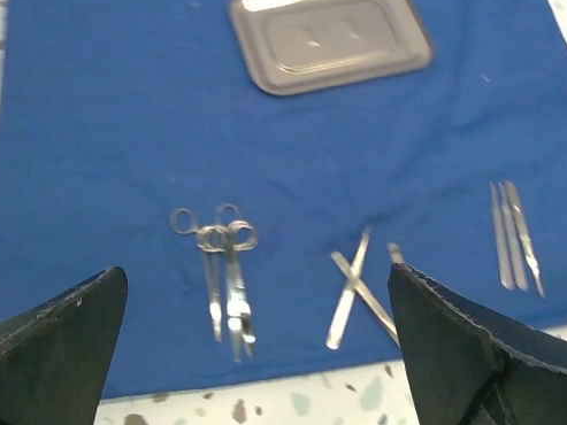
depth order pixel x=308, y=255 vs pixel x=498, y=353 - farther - pixel x=308, y=255
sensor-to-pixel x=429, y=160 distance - 52.5 centimetres
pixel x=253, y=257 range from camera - 46.4 centimetres
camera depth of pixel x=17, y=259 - 44.0 centimetres
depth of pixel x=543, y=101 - 57.2 centimetres
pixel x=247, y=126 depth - 51.6 centimetres
